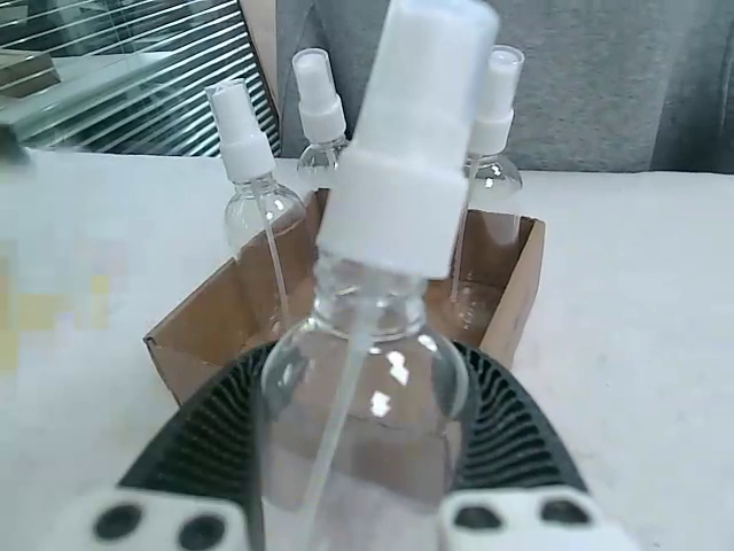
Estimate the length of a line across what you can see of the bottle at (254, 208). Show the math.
Actual size ≈ 3.8 cm
Edges: (225, 216), (299, 198)
Size in the image = sqrt((299 - 225)^2 + (216 - 198)^2) = 76 px
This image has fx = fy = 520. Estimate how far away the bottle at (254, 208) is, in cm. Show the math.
Depth = focal length * actual size / size in the image = 520 * 3.8 / 76 = 26.0 cm
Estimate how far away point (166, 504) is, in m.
0.071
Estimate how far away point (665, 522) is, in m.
0.207
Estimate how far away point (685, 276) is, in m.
0.325
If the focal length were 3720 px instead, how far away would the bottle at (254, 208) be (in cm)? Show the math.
Depth = focal length * actual size / size in the image = 3720 * 3.8 / 76 = 186.0 cm
